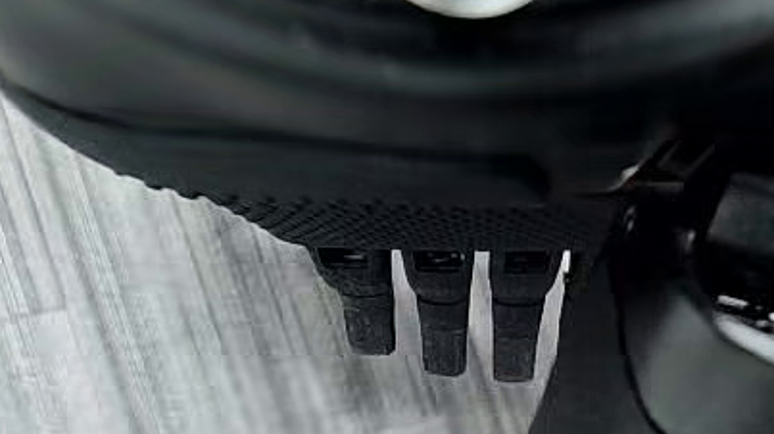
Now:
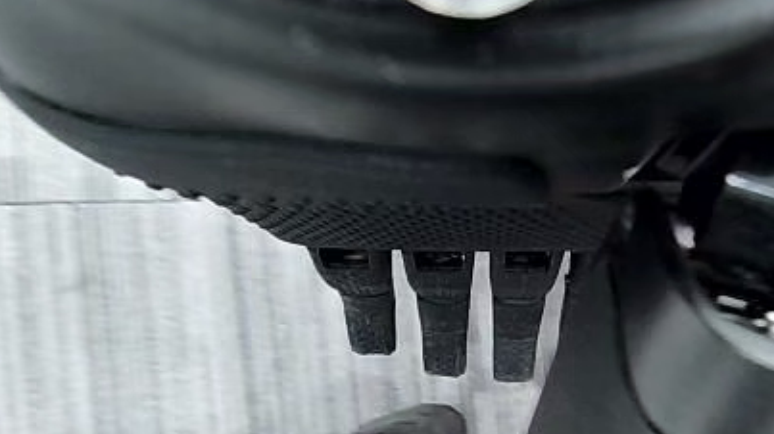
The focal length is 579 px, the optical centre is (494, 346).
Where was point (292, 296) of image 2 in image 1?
[182, 384]
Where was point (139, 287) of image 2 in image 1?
[16, 409]
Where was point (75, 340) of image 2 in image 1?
out of view
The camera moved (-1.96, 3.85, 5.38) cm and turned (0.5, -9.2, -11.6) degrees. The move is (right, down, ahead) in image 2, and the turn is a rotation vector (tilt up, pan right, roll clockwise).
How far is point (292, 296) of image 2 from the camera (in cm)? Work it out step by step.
Match in image 1: (182, 384)
Lens distortion: small
Without the rotation = (182, 384) rotated by (-0.5, 9.2, 11.6) degrees = (291, 336)
Disparity in y = 336 - 296 = 40 px
Pixels from centre = 336 - 346 = -10 px
Depth = (focal length * move down - pixels from centre * move ahead) / disparity = (579 * 3.85 - (-10) * 5.38) / 40 = (2229.15 - (-53.8)) / 40 = 2282.95 / 40 = 57.1 cm
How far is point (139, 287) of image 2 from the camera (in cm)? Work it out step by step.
Match in image 1: (16, 409)
Lens distortion: small
Without the rotation = (16, 409) rotated by (-0.5, 9.2, 11.6) degrees = (152, 329)
Disparity in y = 329 - 287 = 42 px
Pixels from centre = 329 - 346 = -17 px
Depth = (focal length * move down - pixels from centre * move ahead) / disparity = (579 * 3.85 - (-17) * 5.38) / 42 = (2229.15 - (-91.46)) / 42 = 2320.61 / 42 = 55.3 cm
